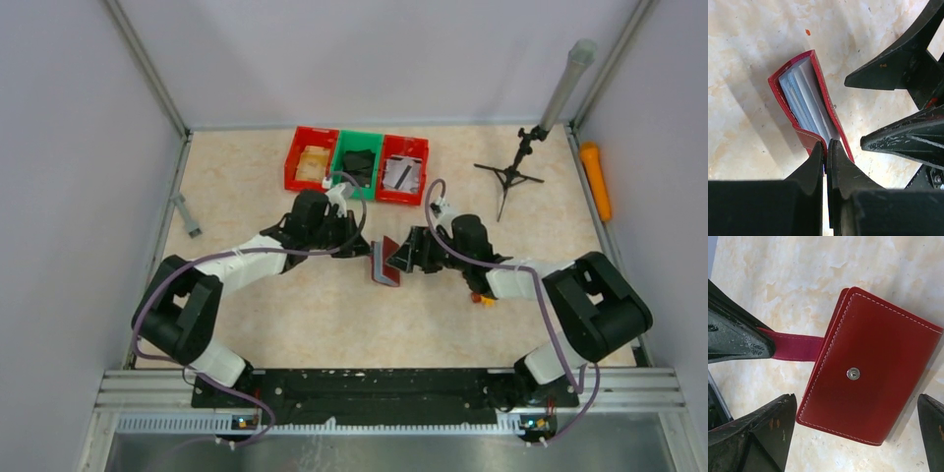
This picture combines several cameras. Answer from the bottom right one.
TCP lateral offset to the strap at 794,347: left: 4 cm
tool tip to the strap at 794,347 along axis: 4 cm
